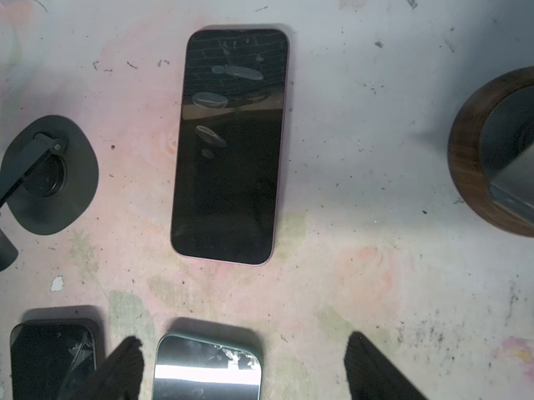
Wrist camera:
### How far should the jaws open to grab the dark phone near (237, 61)?
6.9 centimeters

